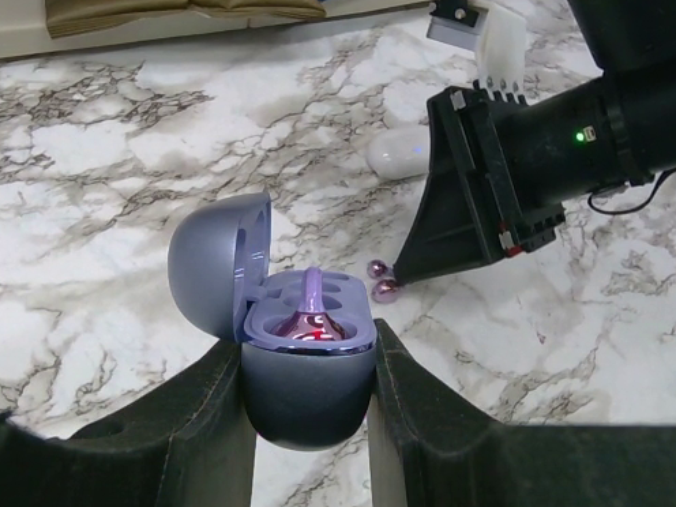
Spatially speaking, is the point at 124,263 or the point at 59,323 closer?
the point at 59,323

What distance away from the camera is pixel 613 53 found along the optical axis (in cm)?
23.1

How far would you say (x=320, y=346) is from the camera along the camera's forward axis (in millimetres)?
115

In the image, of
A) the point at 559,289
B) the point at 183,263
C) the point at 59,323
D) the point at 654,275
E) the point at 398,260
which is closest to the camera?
the point at 183,263

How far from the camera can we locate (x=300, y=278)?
0.135m

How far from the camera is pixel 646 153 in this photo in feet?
0.819

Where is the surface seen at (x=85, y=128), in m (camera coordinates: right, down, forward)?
(-0.170, -0.084, 0.358)

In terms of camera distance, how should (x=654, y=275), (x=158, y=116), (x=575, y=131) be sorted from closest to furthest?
(x=575, y=131), (x=158, y=116), (x=654, y=275)

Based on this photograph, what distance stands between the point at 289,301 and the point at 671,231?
1.580 ft

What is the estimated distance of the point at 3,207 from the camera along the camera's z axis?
31.7 cm

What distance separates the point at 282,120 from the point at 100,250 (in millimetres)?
168

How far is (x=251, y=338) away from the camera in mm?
113

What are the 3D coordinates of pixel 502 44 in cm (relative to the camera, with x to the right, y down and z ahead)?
(9.5, -12.1, 31.0)

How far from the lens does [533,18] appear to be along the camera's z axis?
0.586 metres

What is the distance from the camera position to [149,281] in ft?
1.058

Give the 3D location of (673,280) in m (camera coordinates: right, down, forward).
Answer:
(0.290, 0.023, 0.456)

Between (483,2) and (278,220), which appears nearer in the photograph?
(483,2)

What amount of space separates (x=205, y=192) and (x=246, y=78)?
4.51 inches

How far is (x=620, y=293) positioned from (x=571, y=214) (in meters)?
0.077

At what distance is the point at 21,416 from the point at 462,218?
26.1 cm

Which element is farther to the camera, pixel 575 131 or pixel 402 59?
pixel 402 59

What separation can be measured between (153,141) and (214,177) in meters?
0.049

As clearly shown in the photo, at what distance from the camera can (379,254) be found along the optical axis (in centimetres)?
38.0
